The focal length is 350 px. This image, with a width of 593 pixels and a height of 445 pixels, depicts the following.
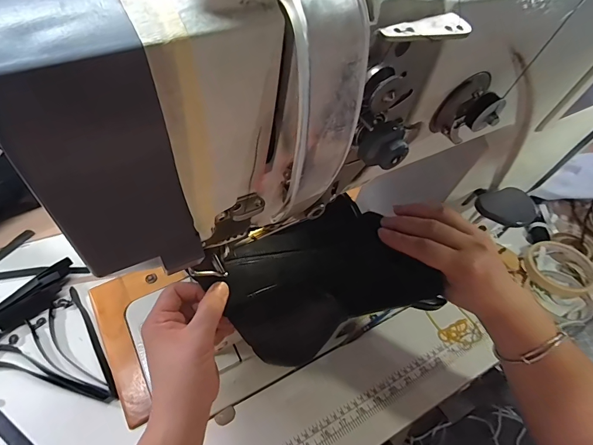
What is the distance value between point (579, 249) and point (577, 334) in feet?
0.445

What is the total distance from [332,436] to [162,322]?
0.818 ft

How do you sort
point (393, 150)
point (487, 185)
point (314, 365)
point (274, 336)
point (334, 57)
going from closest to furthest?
point (334, 57), point (393, 150), point (274, 336), point (487, 185), point (314, 365)

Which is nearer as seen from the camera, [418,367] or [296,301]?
[296,301]

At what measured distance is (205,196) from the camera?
167 millimetres

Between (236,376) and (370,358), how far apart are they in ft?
0.572

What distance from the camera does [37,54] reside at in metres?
0.092

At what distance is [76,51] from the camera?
96 mm

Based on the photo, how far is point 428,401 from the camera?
43.9 cm

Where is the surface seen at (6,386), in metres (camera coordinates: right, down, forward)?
(-0.354, 0.200, 0.394)

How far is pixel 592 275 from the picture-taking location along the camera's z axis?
55.5 cm

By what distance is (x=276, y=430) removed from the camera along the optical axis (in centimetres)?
40.0

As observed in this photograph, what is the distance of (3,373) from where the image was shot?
40.2cm

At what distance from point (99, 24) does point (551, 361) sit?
43.6cm

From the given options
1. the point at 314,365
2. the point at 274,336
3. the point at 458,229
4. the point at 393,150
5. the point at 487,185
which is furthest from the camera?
the point at 314,365

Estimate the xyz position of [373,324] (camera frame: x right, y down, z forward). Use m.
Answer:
(0.103, 0.139, 0.494)

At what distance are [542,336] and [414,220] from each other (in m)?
0.157

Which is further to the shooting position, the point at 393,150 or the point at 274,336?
the point at 274,336

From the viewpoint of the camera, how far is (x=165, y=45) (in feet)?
0.347

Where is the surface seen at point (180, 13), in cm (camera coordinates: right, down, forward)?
(-3.8, -6.7, 10.9)

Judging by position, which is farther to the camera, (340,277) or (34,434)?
(34,434)

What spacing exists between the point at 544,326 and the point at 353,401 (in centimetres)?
21.5

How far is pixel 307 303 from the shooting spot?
1.053 ft
